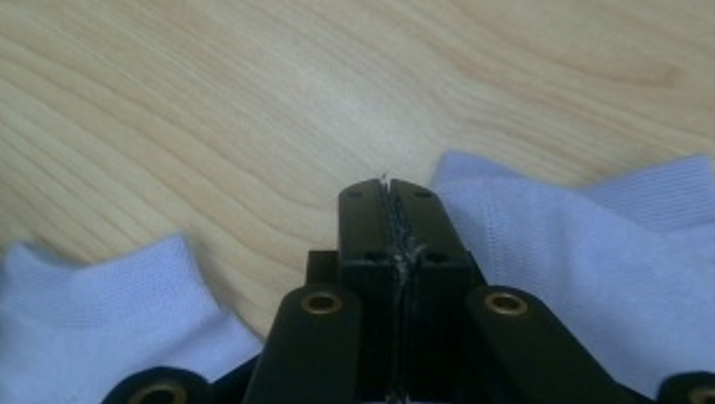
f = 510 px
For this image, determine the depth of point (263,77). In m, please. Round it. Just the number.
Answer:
0.17
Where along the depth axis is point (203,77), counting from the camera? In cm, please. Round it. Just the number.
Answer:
17
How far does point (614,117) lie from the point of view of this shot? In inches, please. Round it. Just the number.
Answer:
6
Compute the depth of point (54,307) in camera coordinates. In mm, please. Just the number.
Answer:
140
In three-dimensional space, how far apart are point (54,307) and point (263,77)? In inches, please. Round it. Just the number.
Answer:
4
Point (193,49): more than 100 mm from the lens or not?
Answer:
Yes.
